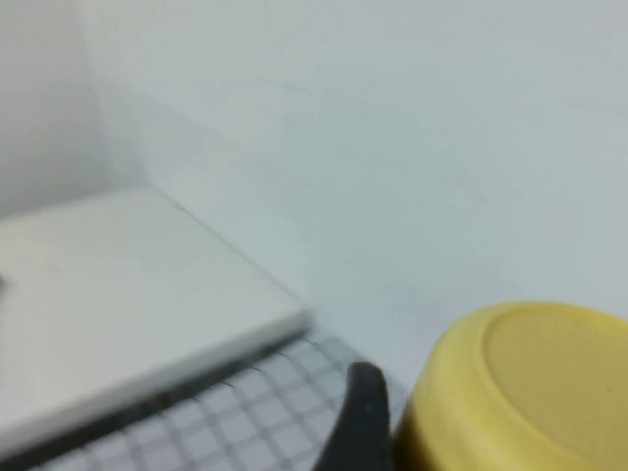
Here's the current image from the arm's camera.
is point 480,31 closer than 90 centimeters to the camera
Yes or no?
yes
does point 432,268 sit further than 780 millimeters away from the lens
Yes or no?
no
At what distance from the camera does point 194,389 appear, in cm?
approximately 63.7 centimeters
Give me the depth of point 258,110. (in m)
approximately 0.640 meters
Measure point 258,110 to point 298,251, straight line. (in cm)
approximately 16.3 centimeters
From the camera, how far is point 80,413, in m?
approximately 0.578 meters
